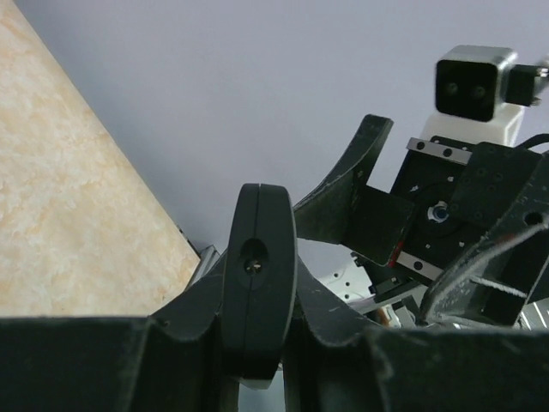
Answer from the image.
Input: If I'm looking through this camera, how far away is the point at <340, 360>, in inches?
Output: about 2.1 in
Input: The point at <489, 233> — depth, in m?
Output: about 0.190 m
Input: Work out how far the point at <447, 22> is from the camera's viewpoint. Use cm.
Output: about 66.0 cm
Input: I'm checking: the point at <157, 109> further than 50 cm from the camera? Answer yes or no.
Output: yes
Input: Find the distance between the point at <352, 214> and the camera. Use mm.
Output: about 279 mm
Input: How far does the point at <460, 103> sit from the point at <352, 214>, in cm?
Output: about 10.4 cm
